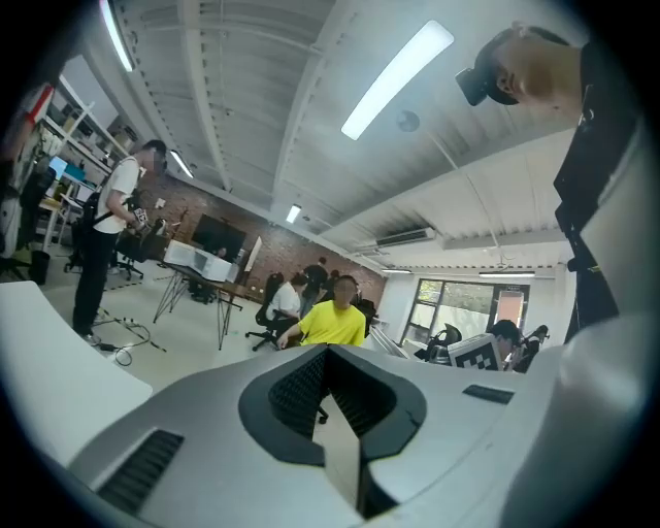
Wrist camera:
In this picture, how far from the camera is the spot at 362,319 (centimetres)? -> Approximately 133.7 cm.
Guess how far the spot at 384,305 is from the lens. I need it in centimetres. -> Approximately 583.8 cm.
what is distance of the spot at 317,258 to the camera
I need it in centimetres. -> Approximately 504.7 cm.
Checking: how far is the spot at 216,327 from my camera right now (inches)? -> Approximately 74.4 in.
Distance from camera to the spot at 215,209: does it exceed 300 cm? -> Yes.
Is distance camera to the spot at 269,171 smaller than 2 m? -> No.
